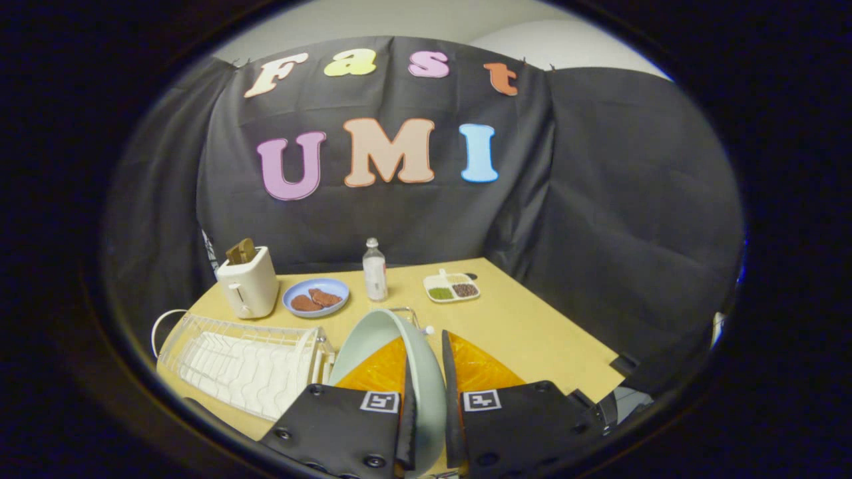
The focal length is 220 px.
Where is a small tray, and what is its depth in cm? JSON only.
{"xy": [444, 280], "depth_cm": 70.4}
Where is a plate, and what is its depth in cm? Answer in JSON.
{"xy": [329, 285], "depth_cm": 62.8}
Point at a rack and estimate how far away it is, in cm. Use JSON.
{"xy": [270, 361], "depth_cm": 30.1}
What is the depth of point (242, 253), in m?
0.443
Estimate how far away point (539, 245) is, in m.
1.041
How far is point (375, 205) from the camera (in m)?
0.823
